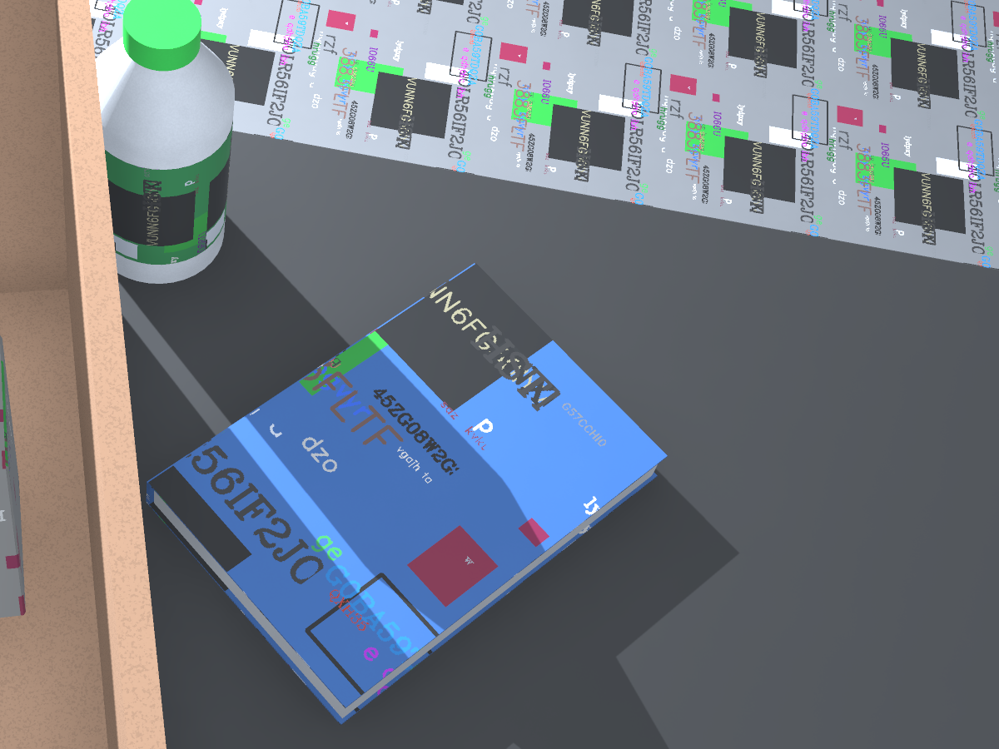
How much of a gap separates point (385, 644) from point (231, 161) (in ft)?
0.84

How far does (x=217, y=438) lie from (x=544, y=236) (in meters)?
0.20

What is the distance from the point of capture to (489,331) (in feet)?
2.71

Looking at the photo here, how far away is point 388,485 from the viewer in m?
0.78

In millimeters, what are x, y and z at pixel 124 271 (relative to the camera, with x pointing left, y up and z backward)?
(165, 45, -827)

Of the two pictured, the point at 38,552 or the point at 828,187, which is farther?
the point at 828,187

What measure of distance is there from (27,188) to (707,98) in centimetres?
125.5

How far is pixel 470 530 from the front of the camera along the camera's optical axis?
0.77 metres

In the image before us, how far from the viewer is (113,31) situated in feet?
6.03

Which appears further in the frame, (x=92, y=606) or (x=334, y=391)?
(x=334, y=391)

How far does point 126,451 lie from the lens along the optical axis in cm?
54.0

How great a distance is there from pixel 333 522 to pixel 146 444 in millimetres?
90

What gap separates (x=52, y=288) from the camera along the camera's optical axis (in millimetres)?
816

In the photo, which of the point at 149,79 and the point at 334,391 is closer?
the point at 149,79

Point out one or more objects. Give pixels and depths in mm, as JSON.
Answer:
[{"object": "book", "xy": [404, 488], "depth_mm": 777}]

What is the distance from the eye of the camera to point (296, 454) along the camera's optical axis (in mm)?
777

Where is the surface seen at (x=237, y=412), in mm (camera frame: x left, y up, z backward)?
(112, -16, -804)

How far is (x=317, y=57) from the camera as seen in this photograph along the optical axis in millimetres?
1864
